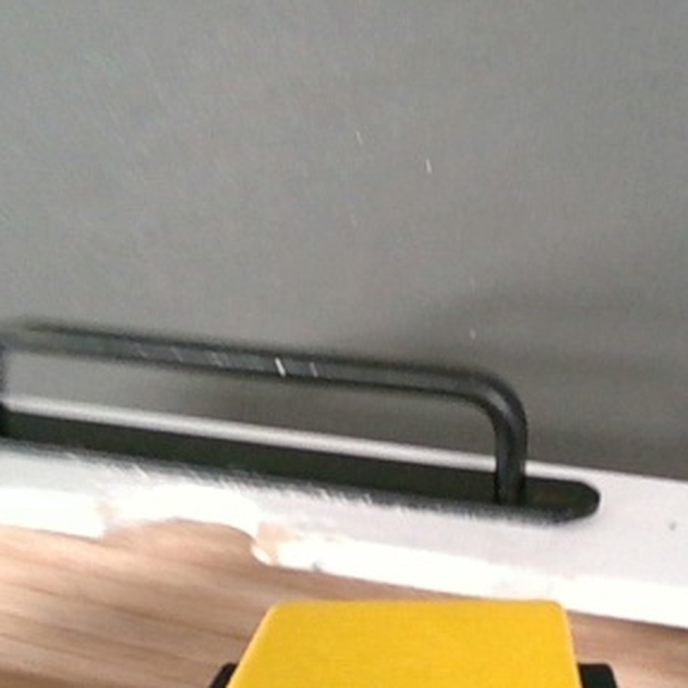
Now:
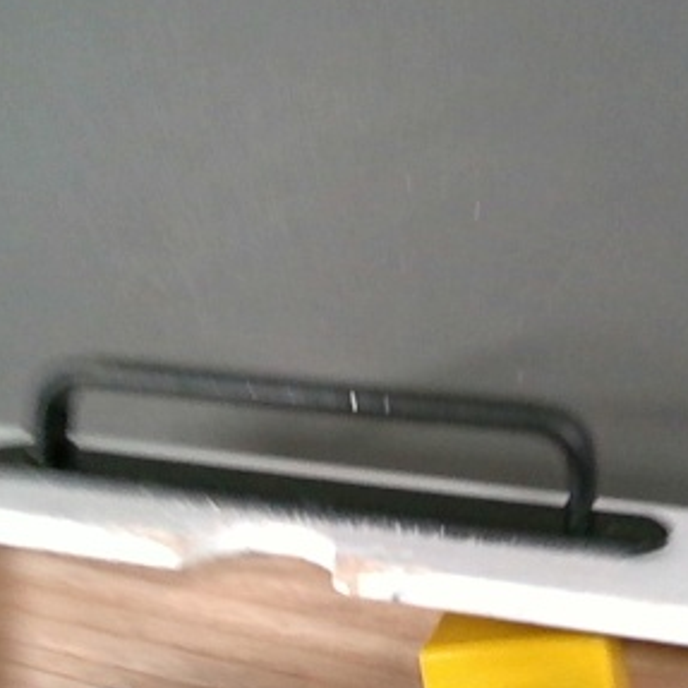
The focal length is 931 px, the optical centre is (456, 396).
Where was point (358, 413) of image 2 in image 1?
[287, 377]
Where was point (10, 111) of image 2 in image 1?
out of view
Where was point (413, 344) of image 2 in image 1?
[365, 300]
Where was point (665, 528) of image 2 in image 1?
[597, 495]
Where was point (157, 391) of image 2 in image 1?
[84, 354]
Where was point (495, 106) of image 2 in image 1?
[446, 55]
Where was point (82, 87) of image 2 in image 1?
[21, 32]
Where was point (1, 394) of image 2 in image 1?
out of view
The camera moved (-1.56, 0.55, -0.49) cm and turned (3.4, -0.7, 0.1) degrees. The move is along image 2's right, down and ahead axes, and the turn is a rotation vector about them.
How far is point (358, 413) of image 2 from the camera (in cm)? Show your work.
In image 1: (287, 377)
Lens distortion: small
Without the rotation = (287, 377) rotated by (-3.4, 0.7, -0.1) degrees = (299, 433)
Parallax in x = 299 - 358 = -59 px
Pixels from centre = 299 - 456 = -157 px
Depth = (focal length * move right - pixels from centre * move ahead) / parallax = (931 * (-1.56) - (-157) * (-0.49)) / (-59) = (-1452.36 - 76.93) / (-59) = -1529.29 / (-59) = 25.9 cm
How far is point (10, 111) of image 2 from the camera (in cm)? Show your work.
In image 1: out of view, so can't triangulate
Estimated depth ~ 41.6 cm
